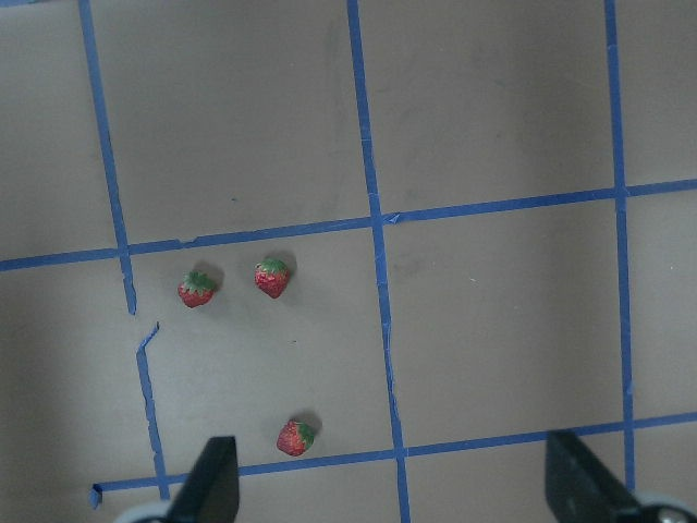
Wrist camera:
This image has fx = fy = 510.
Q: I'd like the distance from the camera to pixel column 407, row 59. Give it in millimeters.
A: Around 467 millimeters.
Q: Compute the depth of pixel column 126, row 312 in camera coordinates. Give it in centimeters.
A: Around 49.0 centimeters.
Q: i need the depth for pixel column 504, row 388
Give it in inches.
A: Around 20.0 inches.
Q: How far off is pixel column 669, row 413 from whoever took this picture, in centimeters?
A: Around 51.5 centimeters.
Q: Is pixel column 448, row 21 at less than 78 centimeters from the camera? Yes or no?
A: Yes.
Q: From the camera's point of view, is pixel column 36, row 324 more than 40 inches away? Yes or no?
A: No.
